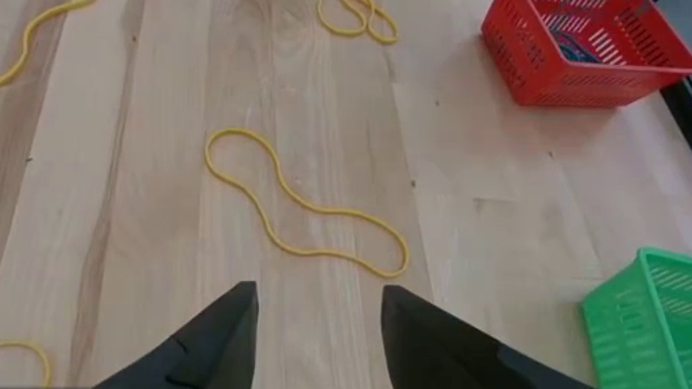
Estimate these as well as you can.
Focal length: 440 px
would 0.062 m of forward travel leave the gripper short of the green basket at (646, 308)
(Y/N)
Y
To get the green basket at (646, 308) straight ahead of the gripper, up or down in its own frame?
Move down.
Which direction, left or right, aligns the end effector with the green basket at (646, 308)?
Going by the photo, right.
